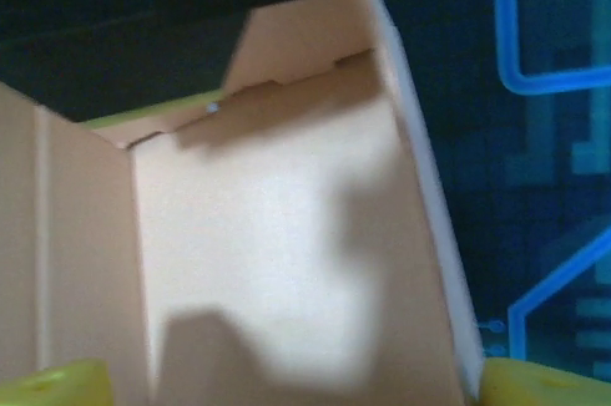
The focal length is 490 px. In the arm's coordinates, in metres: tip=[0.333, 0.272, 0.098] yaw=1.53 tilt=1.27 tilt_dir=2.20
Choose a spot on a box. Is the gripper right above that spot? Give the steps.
Box: at (15, 262)
Spot straight below the gripper: (15, 362)
Offset right in the image ≈ 0.001 m
Offset up in the image ≈ 0.025 m
Image right, in the arm's axes = (cos(yaw), sin(yaw)) = (cos(1.53), sin(1.53)) = (0.041, 0.999)
Image up, in the arm's axes = (-sin(yaw), cos(yaw)) = (-0.999, 0.041)
Move = offset right × image right + offset up × image up = 0.001 × (0.041, 0.999) + 0.025 × (-0.999, 0.041) = (-0.025, 0.002) m
Target = tip + move = (0.333, 0.272) + (-0.025, 0.002) = (0.308, 0.274) m
Distance to move = √((-0.025)² + 0.002²) = 0.025 m
Lined up (within 0.02 m)? 0.025 ≥ 0.02, so no
